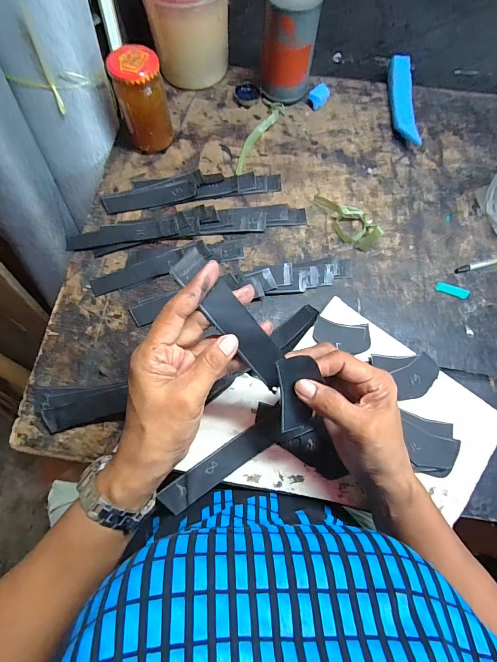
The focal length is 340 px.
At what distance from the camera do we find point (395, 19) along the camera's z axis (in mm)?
506

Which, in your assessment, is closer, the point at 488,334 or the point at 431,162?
the point at 488,334

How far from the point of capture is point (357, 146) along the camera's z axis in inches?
19.82

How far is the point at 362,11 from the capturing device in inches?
19.84

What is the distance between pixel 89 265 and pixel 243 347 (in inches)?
10.76

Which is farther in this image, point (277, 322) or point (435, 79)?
point (435, 79)

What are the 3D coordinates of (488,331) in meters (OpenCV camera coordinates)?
(0.291, 0.001, 0.411)

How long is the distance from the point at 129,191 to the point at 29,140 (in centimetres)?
13.9

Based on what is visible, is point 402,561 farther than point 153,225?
No

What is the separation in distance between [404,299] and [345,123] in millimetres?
296

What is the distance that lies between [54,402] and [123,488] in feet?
0.60

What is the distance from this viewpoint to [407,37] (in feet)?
1.71

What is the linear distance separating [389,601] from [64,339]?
1.256 feet

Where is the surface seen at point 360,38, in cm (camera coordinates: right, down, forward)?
(17.6, -46.1, 53.5)

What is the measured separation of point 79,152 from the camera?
472mm

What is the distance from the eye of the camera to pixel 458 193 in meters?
0.48

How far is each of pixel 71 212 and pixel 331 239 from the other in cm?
41.7

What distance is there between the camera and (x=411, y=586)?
19.9cm

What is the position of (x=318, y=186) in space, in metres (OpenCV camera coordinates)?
(0.099, -0.204, 0.478)

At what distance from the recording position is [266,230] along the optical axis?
17.76 inches

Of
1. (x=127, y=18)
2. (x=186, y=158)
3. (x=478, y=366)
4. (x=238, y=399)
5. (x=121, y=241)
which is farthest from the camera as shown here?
(x=127, y=18)

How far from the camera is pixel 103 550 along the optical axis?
23.9 centimetres

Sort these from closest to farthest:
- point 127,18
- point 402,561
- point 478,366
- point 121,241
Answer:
point 402,561 < point 478,366 < point 121,241 < point 127,18
